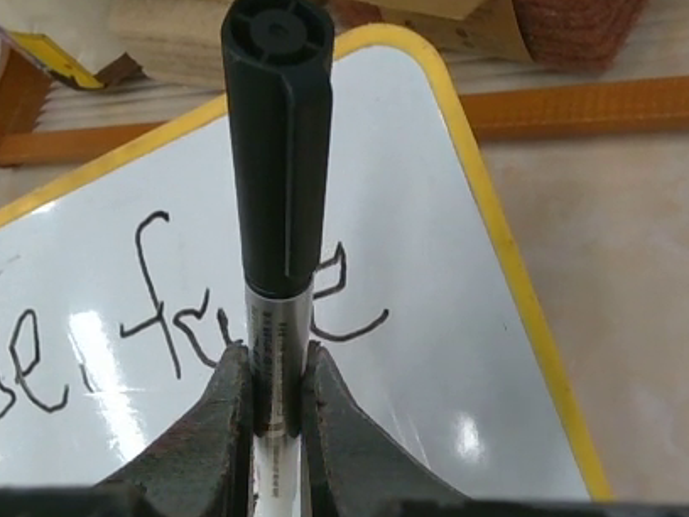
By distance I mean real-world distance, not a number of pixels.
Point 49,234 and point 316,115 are 17.4 cm apart.
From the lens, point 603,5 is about 25.5 cm away.
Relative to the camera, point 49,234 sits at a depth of 21.8 cm.
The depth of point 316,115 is 7.4 cm.
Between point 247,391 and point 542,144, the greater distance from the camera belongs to point 542,144.
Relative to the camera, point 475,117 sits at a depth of 30.6 cm.
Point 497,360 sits 19.1 cm from the camera.
